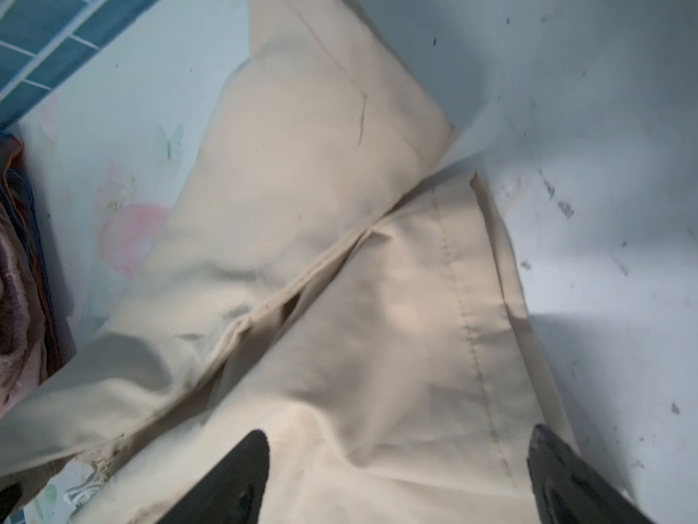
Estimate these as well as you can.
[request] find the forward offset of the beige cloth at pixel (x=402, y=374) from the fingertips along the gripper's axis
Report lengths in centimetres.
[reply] 6.1 cm
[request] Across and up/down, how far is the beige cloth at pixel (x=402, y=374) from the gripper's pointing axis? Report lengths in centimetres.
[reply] 0.7 cm right and 3.4 cm down
